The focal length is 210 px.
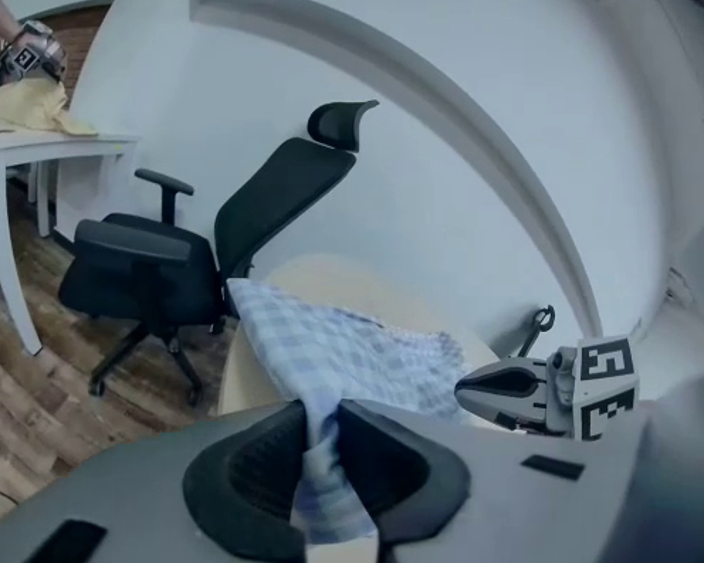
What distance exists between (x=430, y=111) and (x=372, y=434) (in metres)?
1.111

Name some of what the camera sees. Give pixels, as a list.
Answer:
- pants (334, 345)

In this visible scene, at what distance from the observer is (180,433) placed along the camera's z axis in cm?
5.2

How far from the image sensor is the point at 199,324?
0.537 metres

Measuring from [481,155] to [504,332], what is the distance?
1.186m

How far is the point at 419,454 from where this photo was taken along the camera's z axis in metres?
0.055

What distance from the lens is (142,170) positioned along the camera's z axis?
0.522 m

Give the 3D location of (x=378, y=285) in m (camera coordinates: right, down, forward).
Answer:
(0.069, 0.011, 0.568)

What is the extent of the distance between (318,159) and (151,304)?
57.4 cm

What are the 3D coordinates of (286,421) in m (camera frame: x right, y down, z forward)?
(-0.027, 0.060, 0.078)

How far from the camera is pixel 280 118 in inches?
28.42

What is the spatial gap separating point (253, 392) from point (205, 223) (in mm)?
989

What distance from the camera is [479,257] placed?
3.643 ft

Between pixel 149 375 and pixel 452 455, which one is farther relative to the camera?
pixel 149 375

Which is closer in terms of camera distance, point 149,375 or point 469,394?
point 469,394

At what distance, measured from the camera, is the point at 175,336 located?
0.603 metres

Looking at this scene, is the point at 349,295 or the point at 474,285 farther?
the point at 474,285

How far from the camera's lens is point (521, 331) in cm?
142.8
